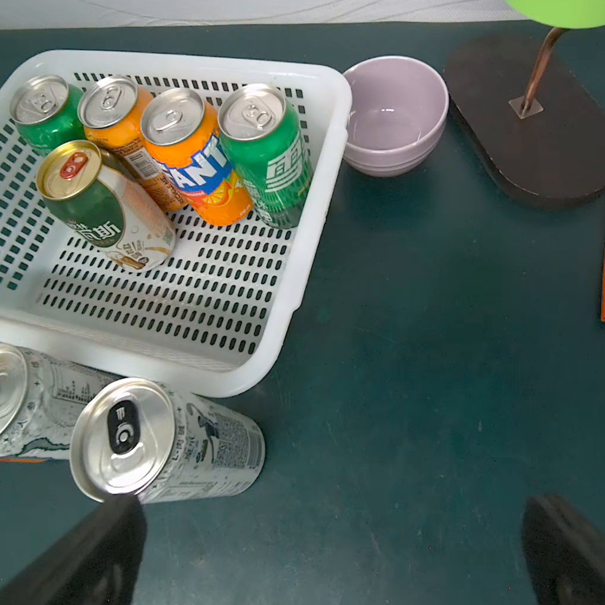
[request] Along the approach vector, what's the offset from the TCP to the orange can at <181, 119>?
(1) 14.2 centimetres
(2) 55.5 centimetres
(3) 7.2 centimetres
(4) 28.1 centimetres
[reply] 4
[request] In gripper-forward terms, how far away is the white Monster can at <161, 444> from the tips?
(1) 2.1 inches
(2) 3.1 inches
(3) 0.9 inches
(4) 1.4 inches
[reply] 2
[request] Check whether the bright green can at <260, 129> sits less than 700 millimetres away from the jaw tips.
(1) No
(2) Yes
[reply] 2
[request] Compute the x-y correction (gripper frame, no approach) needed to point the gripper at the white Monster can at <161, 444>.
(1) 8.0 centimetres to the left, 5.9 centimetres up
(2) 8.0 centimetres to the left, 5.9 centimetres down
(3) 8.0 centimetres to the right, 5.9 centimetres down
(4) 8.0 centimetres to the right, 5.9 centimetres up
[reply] 2
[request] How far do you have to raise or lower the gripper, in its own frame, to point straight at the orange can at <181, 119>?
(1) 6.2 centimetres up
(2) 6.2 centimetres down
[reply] 1
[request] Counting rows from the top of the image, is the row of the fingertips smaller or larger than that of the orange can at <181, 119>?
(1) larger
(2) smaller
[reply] 1
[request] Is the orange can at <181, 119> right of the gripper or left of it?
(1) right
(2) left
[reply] 2
